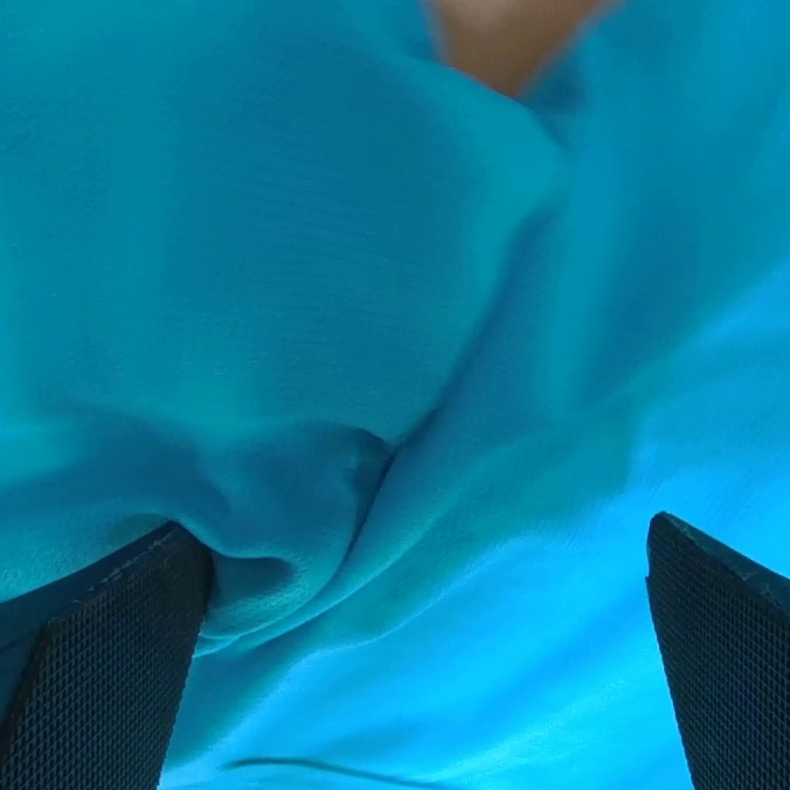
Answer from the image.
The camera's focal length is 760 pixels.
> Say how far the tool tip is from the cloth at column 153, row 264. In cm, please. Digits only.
7.0
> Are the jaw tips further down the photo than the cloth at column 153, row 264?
yes
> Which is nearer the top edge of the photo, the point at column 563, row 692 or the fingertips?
the fingertips
